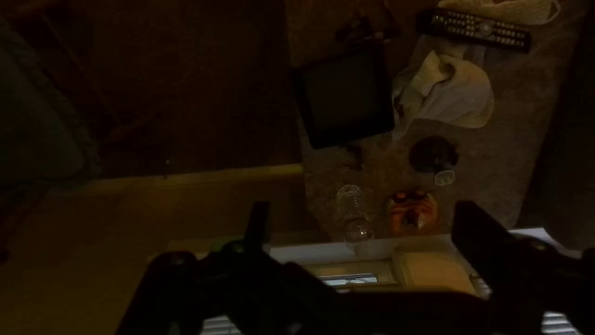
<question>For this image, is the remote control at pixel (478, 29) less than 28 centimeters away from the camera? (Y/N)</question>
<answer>N</answer>
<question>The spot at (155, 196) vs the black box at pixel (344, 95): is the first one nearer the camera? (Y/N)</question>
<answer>N</answer>
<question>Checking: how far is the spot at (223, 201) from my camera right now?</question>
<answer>Roughly 127.2 centimeters</answer>
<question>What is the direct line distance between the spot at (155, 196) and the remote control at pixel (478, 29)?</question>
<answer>Roughly 123.0 centimeters</answer>
